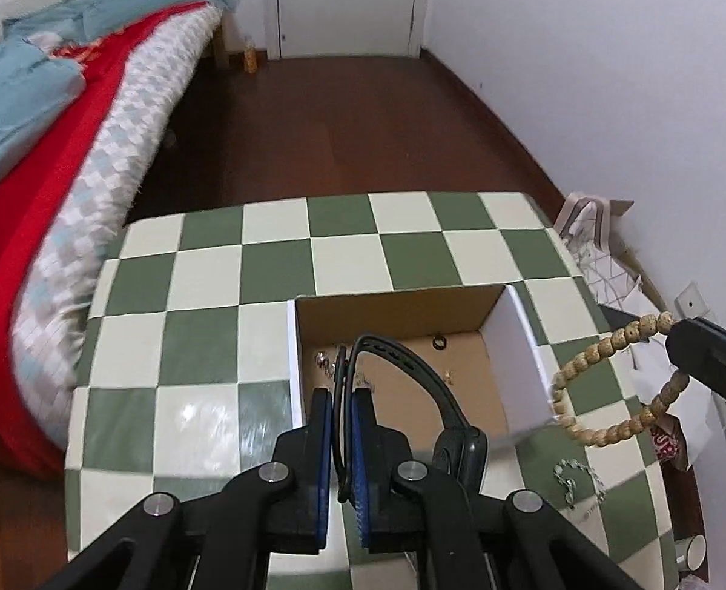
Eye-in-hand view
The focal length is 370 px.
Q1. I'm trying to tell which is farther from the camera, point column 175, row 53 or point column 278, row 372.
A1. Point column 175, row 53

Q2. What depth would a depth sensor at the camera report for point column 446, row 80? No need to be exact.
A2. Around 1743mm

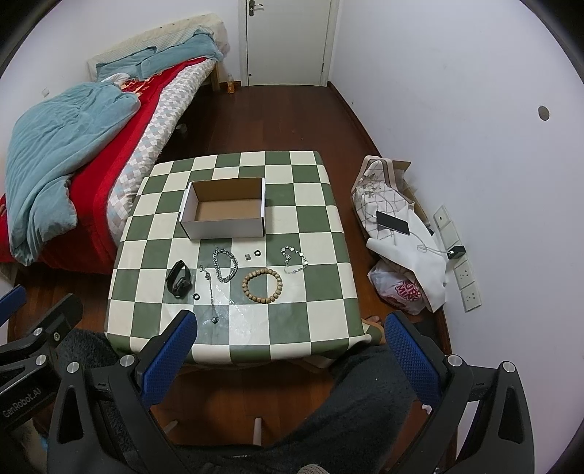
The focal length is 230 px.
Q3. I'm trying to tell which is farther from the camera, point column 137, row 362 or point column 141, row 191.
A3. Point column 141, row 191

Q4. What depth would a depth sensor at the camera report for point column 165, row 300? No need to be exact.
A4. Around 406mm

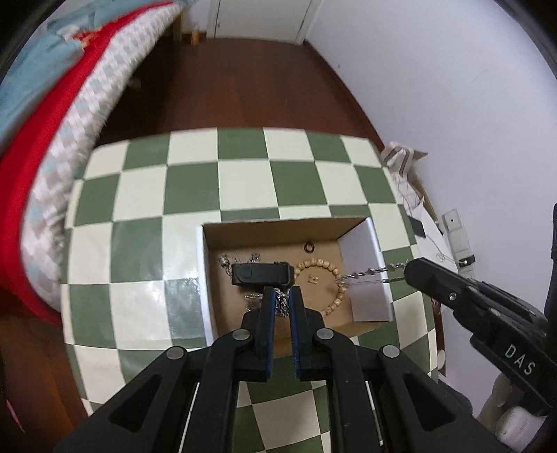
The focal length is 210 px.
Q5. I'm trying to tell which is farther from the camera, point column 349, row 332 or point column 401, row 147.
A5. Point column 401, row 147

Q6. What depth would a depth sensor at the camera report for point column 350, row 305? No need to be exact.
A6. Around 257mm

